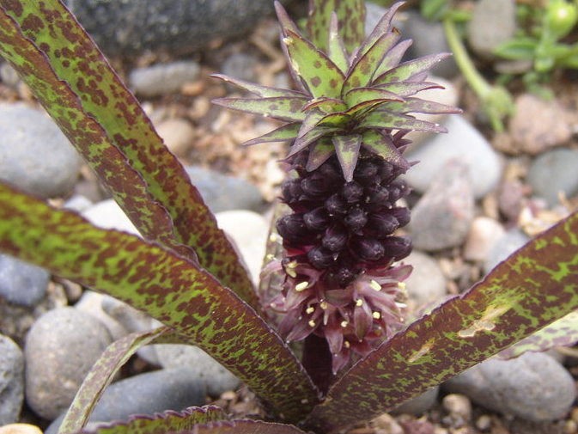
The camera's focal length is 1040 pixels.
Prompt: how wide the dark purple flower bud at (368, 248) is?
Response: approx. 0.007 meters

Prompt: What is the longest dimension of the dark purple flower bud at (368, 248)?
Response: approx. 0.011 meters

Prompt: What size is the mottled green leaf at (268, 106) along its longest edge?
Response: approx. 0.028 meters

Prompt: What's the real length of the gray pebble at (520, 387), longest dimension?
Response: approx. 0.055 meters

Prompt: Which of these is closer to the viewer: the gray pebble at (520, 387) or the speckled leaf at (258, 88)?
Response: the speckled leaf

Prompt: The speckled leaf at (258, 88) — real length?
Response: approx. 0.030 meters

